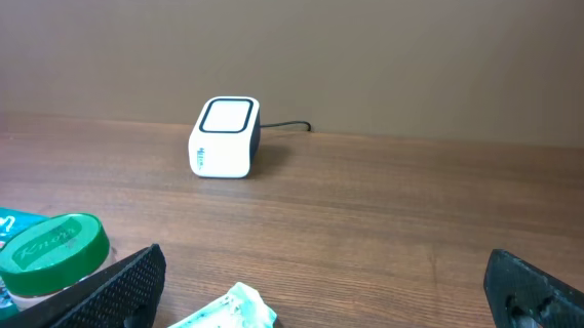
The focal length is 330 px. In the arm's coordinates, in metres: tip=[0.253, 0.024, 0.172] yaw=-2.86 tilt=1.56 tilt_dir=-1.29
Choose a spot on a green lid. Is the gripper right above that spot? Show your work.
Green lid: at (55, 252)
Spot straight below the gripper: below the image
Gap right in the image ≈ -0.195 m
Gap up in the image ≈ 0.110 m
Image right, in the arm's axes = (cos(yaw), sin(yaw)) = (cos(-2.86), sin(-2.86)) = (-0.961, -0.278)
Image up, in the arm's axes = (-sin(yaw), cos(yaw)) = (0.278, -0.961)
Move = gap right * image right + gap up * image up = -0.195 * (-0.961, -0.278) + 0.110 * (0.278, -0.961) = (0.218, -0.051) m
Target = tip + move = (0.253, 0.024) + (0.218, -0.051) = (0.471, -0.027) m
Distance to move = sqrt(0.218^2 + (-0.051)^2) = 0.224 m
Lined up (within 0.02 m)? 0.224 >= 0.02, so no
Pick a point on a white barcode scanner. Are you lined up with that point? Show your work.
White barcode scanner: at (224, 137)
Spot straight below the gripper: below the image
Gap right in the image ≈ -0.147 m
Gap up in the image ≈ 0.364 m
Image right, in the arm's axes = (cos(yaw), sin(yaw)) = (cos(-2.86), sin(-2.86)) = (-0.961, -0.278)
Image up, in the arm's axes = (-sin(yaw), cos(yaw)) = (0.278, -0.961)
Move = gap right * image right + gap up * image up = -0.147 * (-0.961, -0.278) + 0.364 * (0.278, -0.961) = (0.242, -0.309) m
Target = tip + move = (0.253, 0.024) + (0.242, -0.309) = (0.495, -0.285) m
Distance to move = sqrt(0.242^2 + (-0.309)^2) = 0.392 m
Lined up (within 0.02 m)? 0.392 >= 0.02, so no
